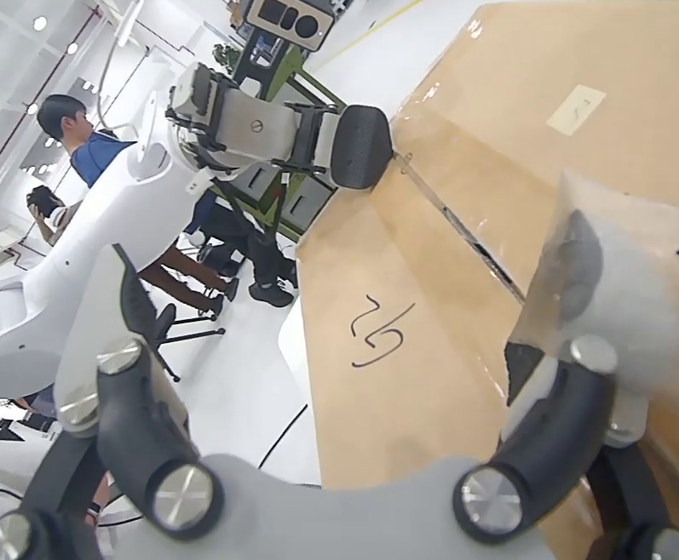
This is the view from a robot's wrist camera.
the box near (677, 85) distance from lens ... 11.6 cm.
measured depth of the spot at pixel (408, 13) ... 321.4 cm.
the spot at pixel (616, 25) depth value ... 14.8 cm.
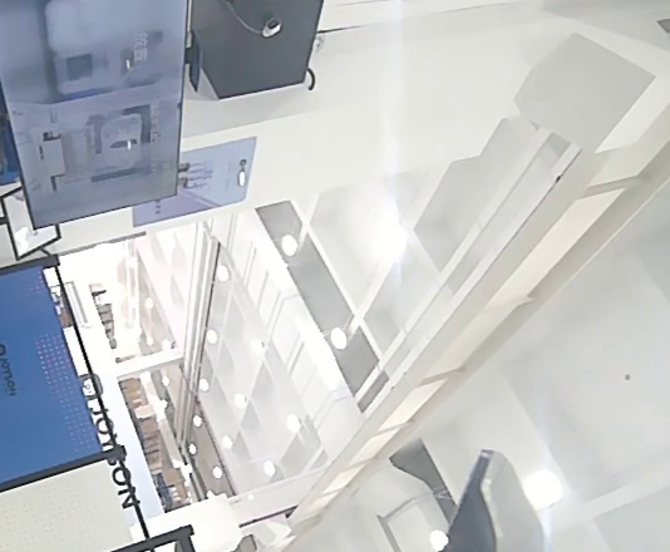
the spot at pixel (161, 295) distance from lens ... 533.3 cm.
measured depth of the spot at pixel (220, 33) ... 321.8 cm.
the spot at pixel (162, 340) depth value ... 545.4 cm.
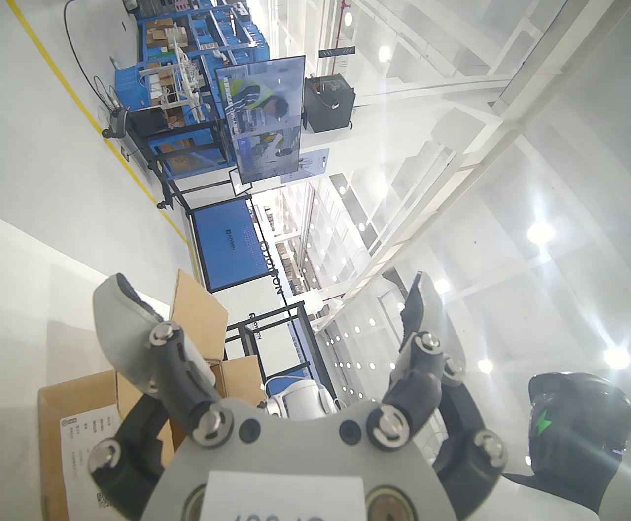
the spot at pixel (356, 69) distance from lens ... 348.1 cm.
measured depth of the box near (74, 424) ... 24.7 cm.
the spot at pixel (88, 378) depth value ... 27.0 cm.
